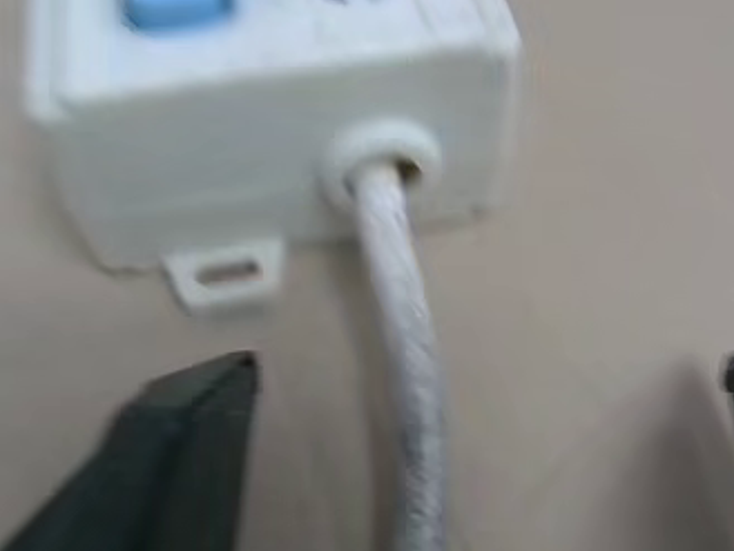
Could you estimate how far the spot at pixel (561, 416) is from the camera? [mm]
about 112 millimeters
If I'm looking through this camera, how far away is the spot at pixel (708, 235)? [mm]
about 127 millimeters
Measure the straight-line distance from the spot at pixel (393, 90) to the spot at pixel (708, 235). [mm]
about 53 millimeters
